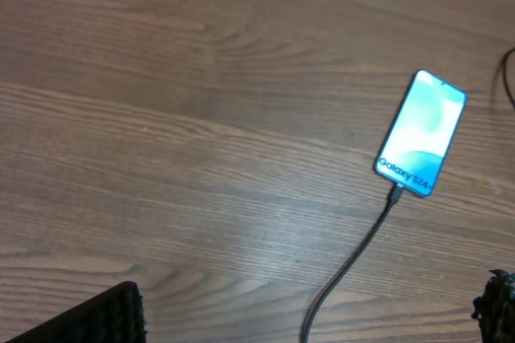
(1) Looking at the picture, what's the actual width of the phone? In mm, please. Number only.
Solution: 75
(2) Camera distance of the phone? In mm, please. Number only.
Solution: 394
